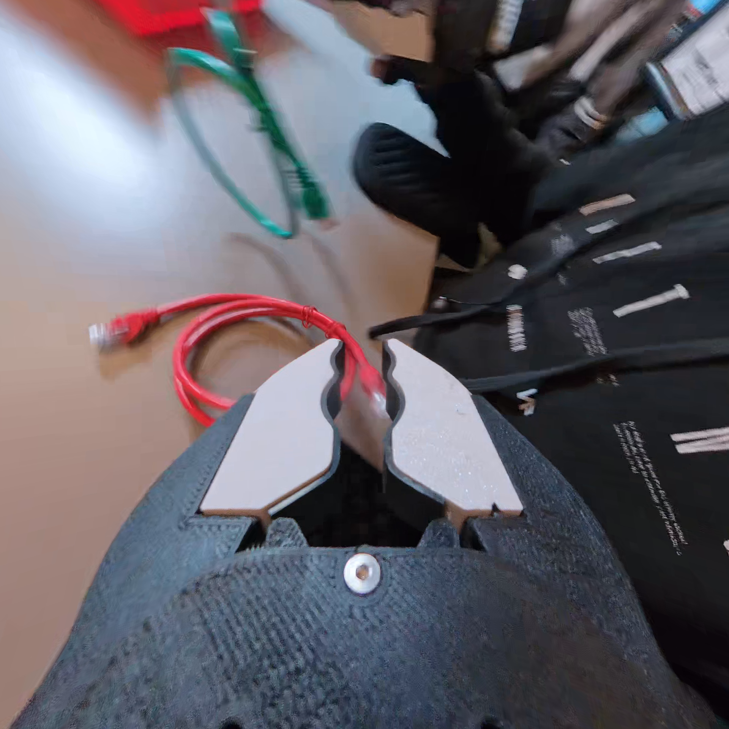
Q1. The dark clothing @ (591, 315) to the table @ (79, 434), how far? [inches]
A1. 13.0

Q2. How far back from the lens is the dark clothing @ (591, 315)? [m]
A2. 0.211

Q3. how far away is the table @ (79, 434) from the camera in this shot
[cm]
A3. 17.6

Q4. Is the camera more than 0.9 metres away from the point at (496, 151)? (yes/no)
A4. no

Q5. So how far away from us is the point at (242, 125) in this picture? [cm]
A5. 30.1

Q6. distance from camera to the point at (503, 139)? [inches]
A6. 14.5

